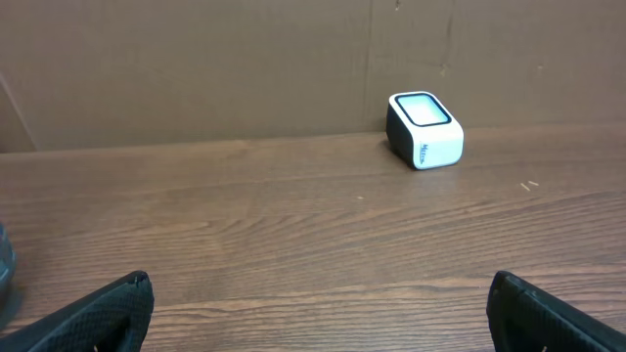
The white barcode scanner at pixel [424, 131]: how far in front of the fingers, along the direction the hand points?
39.1cm
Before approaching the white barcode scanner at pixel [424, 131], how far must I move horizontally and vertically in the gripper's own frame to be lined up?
right: 16.8cm and down: 7.8cm
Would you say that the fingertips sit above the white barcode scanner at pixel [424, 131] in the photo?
no
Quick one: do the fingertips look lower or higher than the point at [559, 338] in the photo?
higher
